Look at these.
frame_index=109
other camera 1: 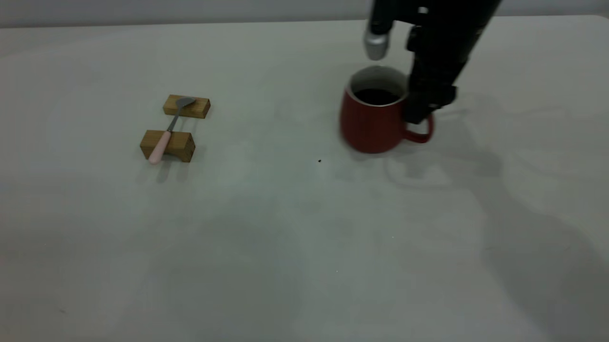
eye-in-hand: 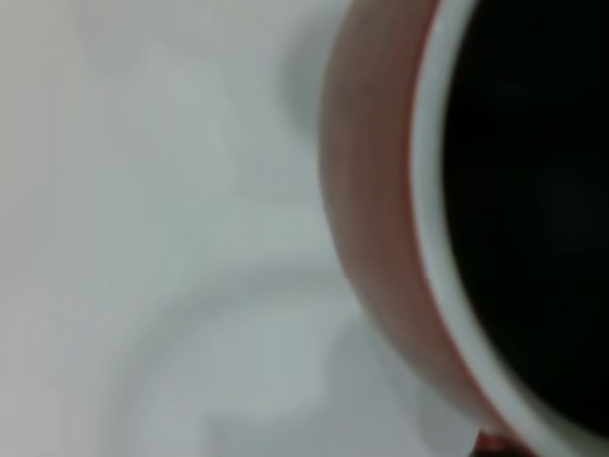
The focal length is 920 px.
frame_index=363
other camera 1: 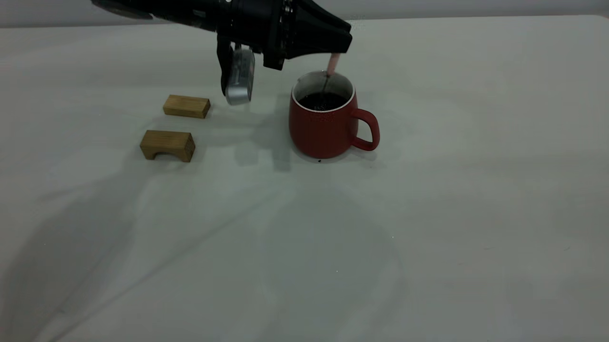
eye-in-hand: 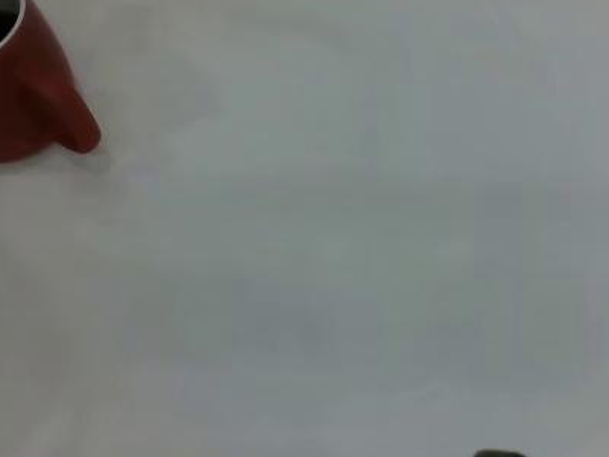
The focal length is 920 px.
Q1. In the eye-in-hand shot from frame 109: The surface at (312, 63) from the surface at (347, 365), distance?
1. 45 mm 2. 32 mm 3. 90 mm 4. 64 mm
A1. 4

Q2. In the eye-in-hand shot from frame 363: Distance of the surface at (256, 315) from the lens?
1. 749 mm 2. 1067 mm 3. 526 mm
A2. 3

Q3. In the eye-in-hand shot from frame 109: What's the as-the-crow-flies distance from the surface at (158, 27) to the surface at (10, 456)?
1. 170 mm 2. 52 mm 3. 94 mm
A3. 3

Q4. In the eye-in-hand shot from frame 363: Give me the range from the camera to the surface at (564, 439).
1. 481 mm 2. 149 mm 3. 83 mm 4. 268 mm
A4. 1

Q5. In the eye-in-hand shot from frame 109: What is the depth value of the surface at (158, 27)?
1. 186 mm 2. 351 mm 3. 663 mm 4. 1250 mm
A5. 1

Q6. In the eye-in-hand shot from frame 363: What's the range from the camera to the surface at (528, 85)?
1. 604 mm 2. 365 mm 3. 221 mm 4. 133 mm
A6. 1

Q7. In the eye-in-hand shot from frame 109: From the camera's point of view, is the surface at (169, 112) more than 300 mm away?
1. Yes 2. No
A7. 2

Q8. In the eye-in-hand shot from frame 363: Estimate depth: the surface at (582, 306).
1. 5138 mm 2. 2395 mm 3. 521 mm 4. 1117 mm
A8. 3

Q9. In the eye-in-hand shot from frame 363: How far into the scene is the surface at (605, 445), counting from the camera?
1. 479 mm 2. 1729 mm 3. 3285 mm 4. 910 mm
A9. 1

